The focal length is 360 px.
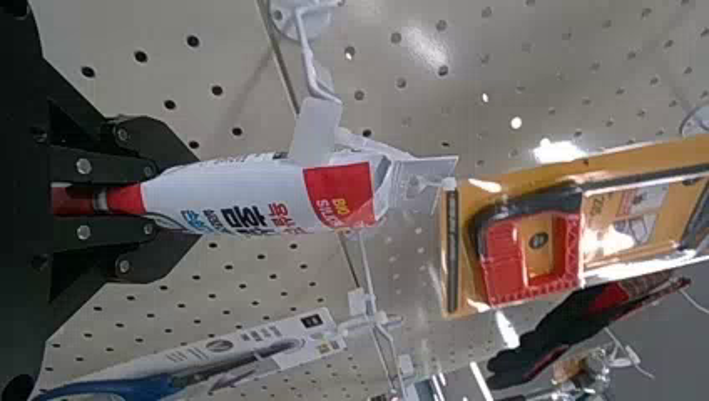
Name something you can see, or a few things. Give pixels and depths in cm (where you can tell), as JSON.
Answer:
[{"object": "white hook", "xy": [313, 101]}, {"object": "orange pack", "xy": [571, 234], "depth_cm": 24.7}, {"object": "red glue tube", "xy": [251, 197]}]

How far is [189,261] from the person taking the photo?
11.61 inches

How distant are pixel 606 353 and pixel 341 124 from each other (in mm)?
504

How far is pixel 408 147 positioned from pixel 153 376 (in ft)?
0.788

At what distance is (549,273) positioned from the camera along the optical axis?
0.272 meters

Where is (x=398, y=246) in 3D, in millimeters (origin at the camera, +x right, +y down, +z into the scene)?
(40, 39, 343)

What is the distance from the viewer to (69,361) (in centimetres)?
34.1

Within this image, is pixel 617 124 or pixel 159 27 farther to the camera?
pixel 617 124

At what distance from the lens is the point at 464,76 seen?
0.244 meters

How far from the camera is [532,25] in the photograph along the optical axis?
233 mm

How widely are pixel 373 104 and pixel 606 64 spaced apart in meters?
0.177

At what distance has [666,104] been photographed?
305mm

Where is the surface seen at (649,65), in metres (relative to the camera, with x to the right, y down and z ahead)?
(0.224, -0.107, 0.275)

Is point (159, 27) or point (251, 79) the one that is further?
point (251, 79)

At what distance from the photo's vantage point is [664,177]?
0.780 ft

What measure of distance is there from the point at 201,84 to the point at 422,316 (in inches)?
13.86

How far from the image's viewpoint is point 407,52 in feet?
0.738

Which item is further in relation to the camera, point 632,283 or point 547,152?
point 632,283
